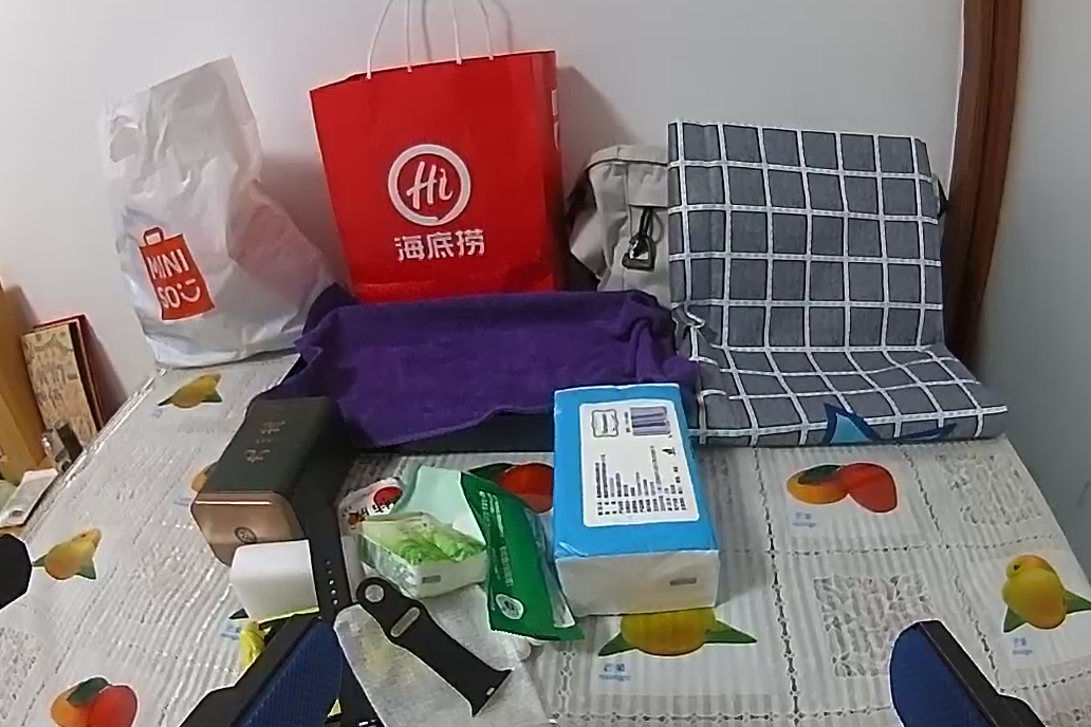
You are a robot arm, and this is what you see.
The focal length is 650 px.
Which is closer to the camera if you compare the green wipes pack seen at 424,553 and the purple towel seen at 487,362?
the green wipes pack
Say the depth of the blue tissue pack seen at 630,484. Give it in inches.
approximately 15.0 inches
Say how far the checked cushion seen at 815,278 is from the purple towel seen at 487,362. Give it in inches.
approximately 12.4 inches
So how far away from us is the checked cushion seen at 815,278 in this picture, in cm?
approximately 57.1 centimetres
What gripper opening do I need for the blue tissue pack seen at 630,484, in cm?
approximately 8.7 centimetres
